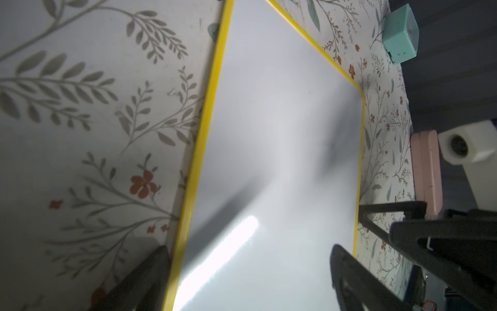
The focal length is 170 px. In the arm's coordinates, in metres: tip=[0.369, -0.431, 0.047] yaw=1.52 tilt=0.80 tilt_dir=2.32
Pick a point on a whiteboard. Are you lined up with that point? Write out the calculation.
Whiteboard: at (270, 209)
Going straight down, the gripper lands at: (226, 239)
Gap right in the image ≈ 0.038 m
Gap up in the image ≈ 0.014 m
Image right, in the arm's axes = (cos(yaw), sin(yaw)) = (cos(1.52), sin(1.52)) = (0.051, 0.999)
Image up, in the arm's axes = (-sin(yaw), cos(yaw)) = (-0.999, 0.051)
Move = gap right * image right + gap up * image up = 0.038 * (0.051, 0.999) + 0.014 * (-0.999, 0.051) = (-0.012, 0.039) m
Goal = tip + move = (0.369, -0.431) + (-0.012, 0.039) = (0.357, -0.392) m
Distance to move = sqrt((-0.012)^2 + 0.039^2) = 0.041 m
Lined up (within 0.02 m)? 0.041 >= 0.02, so no
